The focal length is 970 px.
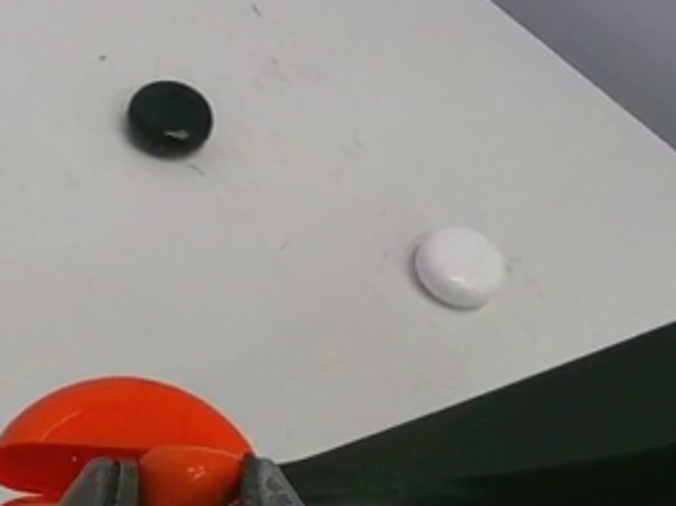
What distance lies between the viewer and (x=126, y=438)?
151mm

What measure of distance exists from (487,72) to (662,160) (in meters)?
0.13

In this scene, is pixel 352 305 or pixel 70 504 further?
pixel 352 305

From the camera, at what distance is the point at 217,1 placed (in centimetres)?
64.3

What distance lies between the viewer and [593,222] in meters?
0.62

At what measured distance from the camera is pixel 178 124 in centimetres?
54.3

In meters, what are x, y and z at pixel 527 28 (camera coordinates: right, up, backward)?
(0.132, 0.159, -0.743)

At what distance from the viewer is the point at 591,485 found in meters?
0.17

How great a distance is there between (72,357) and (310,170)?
192mm

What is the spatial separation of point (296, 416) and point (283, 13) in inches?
11.82

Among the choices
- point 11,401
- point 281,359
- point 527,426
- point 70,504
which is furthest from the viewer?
point 281,359

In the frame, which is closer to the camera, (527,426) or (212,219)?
(527,426)

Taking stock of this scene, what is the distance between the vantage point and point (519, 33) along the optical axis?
2.346 feet

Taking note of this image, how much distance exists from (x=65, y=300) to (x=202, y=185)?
0.11m

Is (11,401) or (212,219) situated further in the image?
(212,219)

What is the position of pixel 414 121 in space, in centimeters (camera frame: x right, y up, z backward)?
(4.5, 8.0, -62.8)

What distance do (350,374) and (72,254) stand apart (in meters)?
0.16

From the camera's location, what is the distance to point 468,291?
540mm

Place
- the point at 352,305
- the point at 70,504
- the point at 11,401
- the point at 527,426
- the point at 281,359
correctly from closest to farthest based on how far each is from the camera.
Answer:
1. the point at 70,504
2. the point at 527,426
3. the point at 11,401
4. the point at 281,359
5. the point at 352,305

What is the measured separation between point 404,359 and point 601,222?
0.592 feet

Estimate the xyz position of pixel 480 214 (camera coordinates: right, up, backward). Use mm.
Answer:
(82, 21, -595)

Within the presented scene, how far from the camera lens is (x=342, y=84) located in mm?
629

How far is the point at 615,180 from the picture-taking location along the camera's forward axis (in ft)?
2.13
